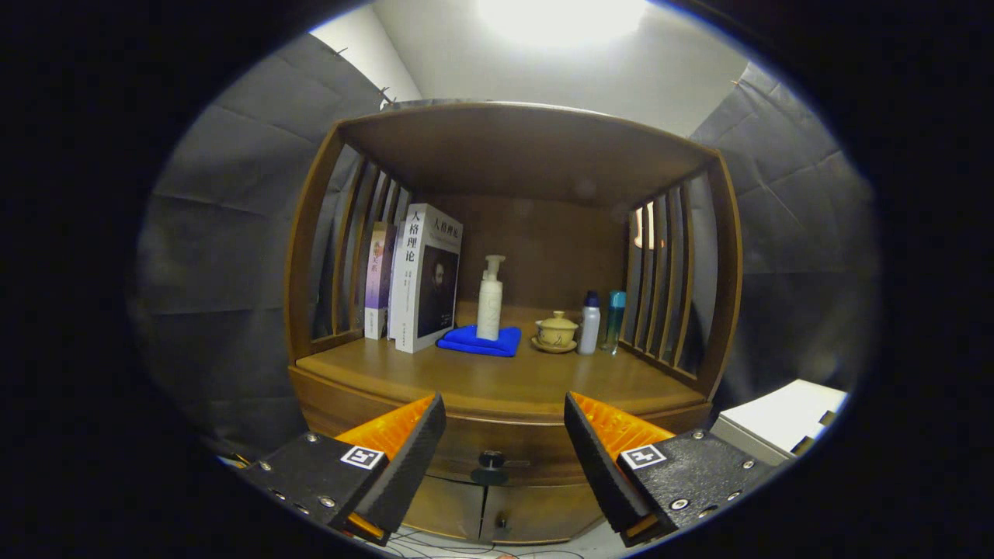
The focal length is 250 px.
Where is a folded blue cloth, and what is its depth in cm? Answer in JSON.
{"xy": [476, 342], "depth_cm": 42.8}
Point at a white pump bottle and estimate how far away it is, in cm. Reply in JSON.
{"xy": [490, 301], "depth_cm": 46.6}
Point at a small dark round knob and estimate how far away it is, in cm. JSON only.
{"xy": [491, 460], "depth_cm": 22.0}
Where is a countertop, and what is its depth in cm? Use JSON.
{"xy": [482, 384], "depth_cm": 30.1}
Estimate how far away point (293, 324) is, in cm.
23.3
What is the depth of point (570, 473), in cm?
21.5
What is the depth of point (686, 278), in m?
0.316
